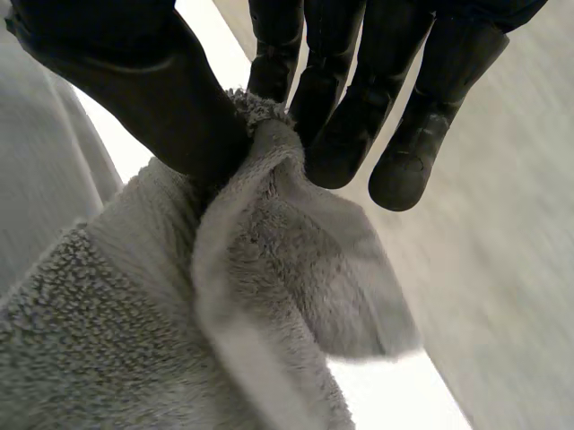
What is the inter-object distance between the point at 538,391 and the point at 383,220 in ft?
1.07

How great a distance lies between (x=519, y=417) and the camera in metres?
0.51

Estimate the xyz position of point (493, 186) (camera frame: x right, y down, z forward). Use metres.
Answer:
(0.311, -0.037, 0.520)

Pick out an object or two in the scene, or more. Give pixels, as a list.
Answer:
- towel [180, 340]

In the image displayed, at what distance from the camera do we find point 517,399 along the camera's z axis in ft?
1.67

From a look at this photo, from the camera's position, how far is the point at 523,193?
1.638 feet

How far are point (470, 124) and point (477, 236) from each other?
17.0 cm

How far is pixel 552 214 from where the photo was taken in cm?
48.1

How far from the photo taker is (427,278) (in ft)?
1.89

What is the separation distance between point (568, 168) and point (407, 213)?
22.2 centimetres

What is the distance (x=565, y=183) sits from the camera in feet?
1.55

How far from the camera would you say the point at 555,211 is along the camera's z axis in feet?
1.57

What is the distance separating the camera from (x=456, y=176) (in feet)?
1.80

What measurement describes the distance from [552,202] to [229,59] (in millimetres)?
588

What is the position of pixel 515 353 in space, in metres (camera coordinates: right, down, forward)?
(0.336, 0.206, 0.508)
